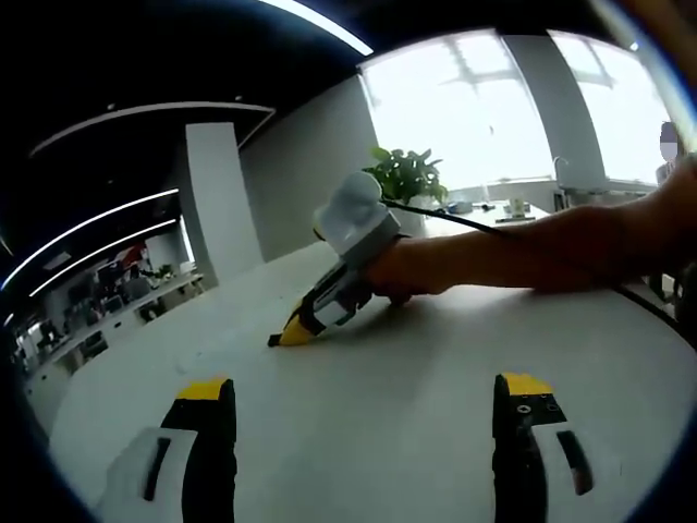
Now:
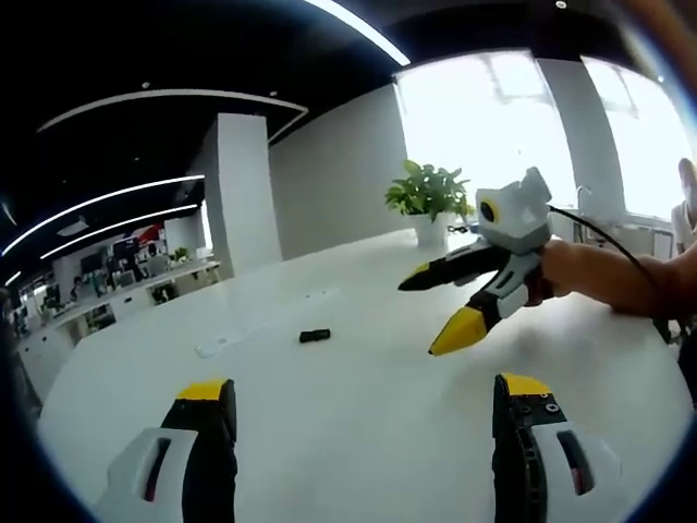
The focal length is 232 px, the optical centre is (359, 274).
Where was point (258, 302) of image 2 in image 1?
[237, 308]
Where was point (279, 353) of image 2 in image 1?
[254, 358]
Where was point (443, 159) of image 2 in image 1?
[415, 144]
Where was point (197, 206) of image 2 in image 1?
[176, 221]
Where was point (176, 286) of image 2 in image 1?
[164, 303]
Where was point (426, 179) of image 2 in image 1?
[396, 164]
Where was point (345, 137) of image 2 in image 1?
[315, 133]
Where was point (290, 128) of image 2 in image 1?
[258, 130]
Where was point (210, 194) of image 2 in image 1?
[186, 207]
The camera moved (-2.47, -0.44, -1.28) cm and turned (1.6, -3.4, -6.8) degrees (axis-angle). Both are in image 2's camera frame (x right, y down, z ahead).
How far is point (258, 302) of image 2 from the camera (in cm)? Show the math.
Match in image 1: (237, 308)
Lens distortion: too large to triangulate
Estimated depth ≈ 49.3 cm
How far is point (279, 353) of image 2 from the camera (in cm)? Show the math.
Match in image 1: (254, 358)
Lens distortion: too large to triangulate
Estimated depth ≈ 27.0 cm
